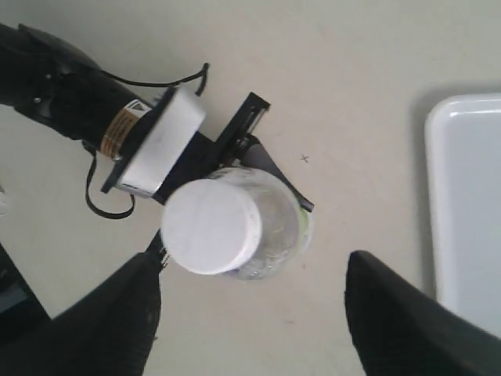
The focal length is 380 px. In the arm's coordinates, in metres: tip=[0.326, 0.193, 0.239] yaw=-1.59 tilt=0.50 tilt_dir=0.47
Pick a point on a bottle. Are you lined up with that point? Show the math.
Bottle: pixel (236, 222)
Spot straight below the gripper: (291, 248)
Error right in the picture ≈ -0.014 m
Error up in the picture ≈ 0.016 m
Picture right, in the arm's axes = (cos(yaw), sin(yaw)) = (cos(-1.59), sin(-1.59)) = (-0.019, -1.000)
Picture up, in the arm's axes = (-sin(yaw), cos(yaw)) = (1.000, -0.019)
Move = error right × picture right + error up × picture up = -0.014 × (-0.019, -1.000) + 0.016 × (1.000, -0.019) = (0.016, 0.014) m
New position = tip + move = (0.326, 0.193) + (0.016, 0.014) = (0.342, 0.207) m
Length of the move = √(0.016² + 0.014²) = 0.021 m
Lined up (within 0.02 m)? 0.021 ≥ 0.02, so no
